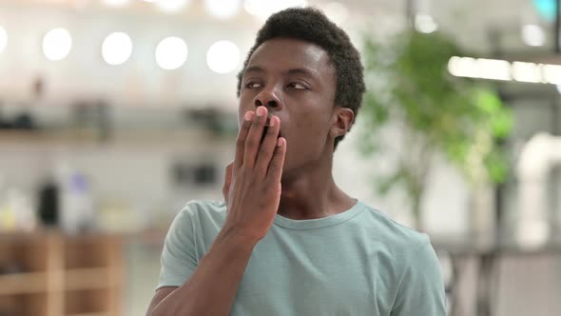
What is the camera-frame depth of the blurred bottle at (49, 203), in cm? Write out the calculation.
Edges: (48, 179), (48, 228)
Physical size across the view: about 33.1 cm
Apparent size = 228 - 179 = 49 px
Focal length: about 850 px
Depth = focal length * physical size / apparent size = 850 * 33.1 / 49 = 574.2 cm
